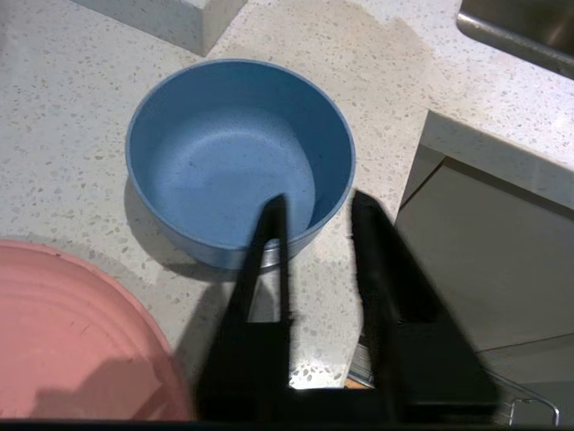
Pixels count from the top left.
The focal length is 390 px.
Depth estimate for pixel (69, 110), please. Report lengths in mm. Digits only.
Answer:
255
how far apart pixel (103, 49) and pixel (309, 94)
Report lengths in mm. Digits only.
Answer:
166
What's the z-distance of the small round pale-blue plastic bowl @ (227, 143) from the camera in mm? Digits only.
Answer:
249
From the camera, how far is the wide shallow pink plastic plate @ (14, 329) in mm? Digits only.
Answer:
185
